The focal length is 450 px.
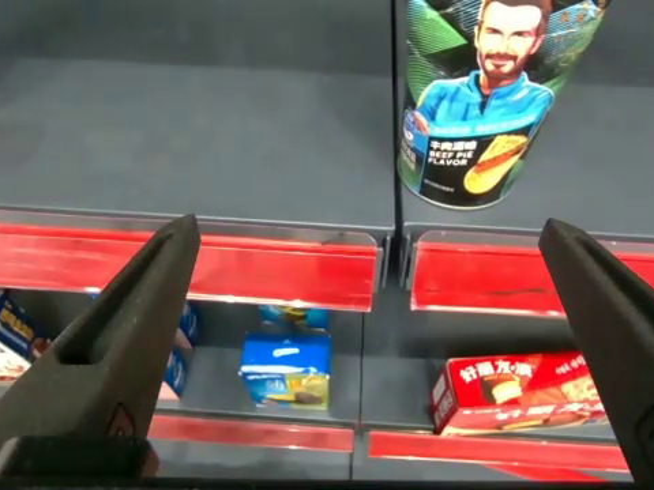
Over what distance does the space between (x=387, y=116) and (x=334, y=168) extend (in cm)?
6.0

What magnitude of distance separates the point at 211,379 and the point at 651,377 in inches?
21.43

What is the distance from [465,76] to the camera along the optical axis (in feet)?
0.583

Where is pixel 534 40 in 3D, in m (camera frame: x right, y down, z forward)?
(0.077, -0.076, 0.162)

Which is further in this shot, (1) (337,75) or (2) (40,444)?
(1) (337,75)

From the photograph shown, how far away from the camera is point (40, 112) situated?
0.984 feet

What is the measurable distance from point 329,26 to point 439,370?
1.390ft

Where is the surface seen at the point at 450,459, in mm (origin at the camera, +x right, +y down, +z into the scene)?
(151, 264, 543)

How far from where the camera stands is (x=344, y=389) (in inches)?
22.16

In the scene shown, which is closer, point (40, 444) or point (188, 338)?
point (40, 444)

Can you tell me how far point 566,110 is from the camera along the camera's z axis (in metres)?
0.277

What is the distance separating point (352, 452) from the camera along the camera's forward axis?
0.560 meters

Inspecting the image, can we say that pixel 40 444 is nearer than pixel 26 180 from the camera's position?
Yes

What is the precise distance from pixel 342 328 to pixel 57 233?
1.383 feet

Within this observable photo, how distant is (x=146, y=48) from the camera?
0.343m

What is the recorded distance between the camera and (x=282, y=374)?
1.535ft

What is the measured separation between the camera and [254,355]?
0.476 m

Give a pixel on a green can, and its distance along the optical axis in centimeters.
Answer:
(487, 97), 18.2 centimeters
